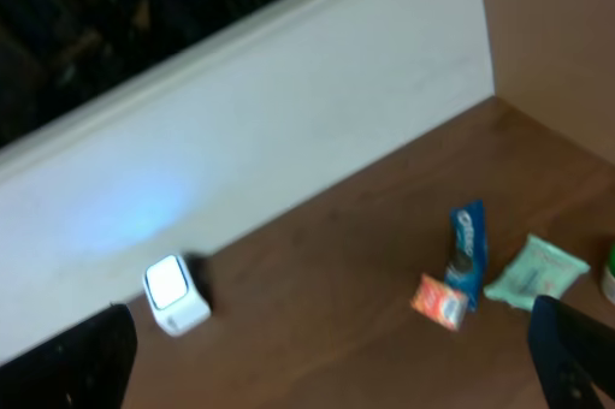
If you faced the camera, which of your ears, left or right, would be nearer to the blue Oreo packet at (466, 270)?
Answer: left
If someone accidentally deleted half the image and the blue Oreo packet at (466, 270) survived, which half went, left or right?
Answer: left
